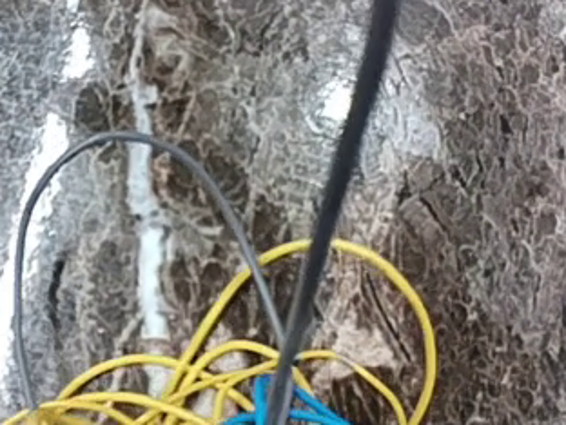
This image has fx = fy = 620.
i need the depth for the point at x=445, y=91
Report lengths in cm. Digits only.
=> 15.0
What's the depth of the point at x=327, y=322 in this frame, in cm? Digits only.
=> 13.3
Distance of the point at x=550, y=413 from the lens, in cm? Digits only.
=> 13.5
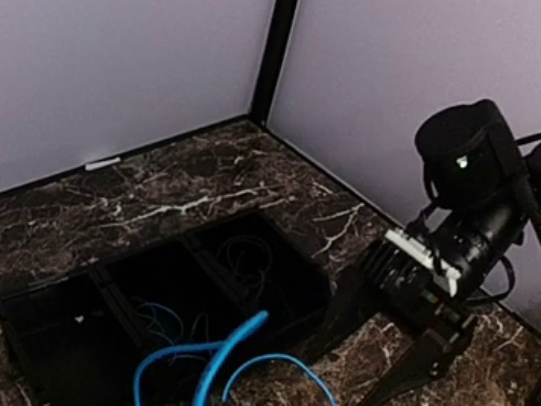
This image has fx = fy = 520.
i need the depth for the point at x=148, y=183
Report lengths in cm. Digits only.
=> 80.3
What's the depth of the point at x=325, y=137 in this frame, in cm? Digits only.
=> 100.9
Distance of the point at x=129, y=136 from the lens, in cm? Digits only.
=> 86.5
